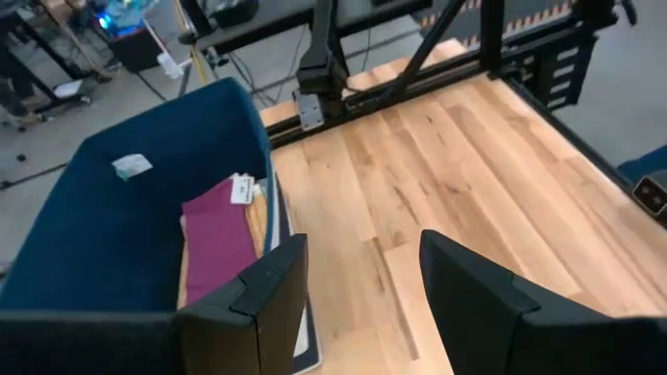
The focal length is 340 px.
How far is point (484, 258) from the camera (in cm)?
8.6
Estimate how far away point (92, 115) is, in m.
3.38
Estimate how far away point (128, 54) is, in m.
3.50
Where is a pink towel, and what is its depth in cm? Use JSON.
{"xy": [219, 238], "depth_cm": 55.8}
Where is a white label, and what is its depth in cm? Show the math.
Location: (244, 181)
Edges: (241, 203), (243, 176)
Apparent size = √((243 − 241)² + (203 − 176)²) = 27 px
Actual size ≈ 4.8 cm
Distance from the camera = focal length × actual size ÷ apparent size = 340 × 4.8 ÷ 27 = 60.4 cm
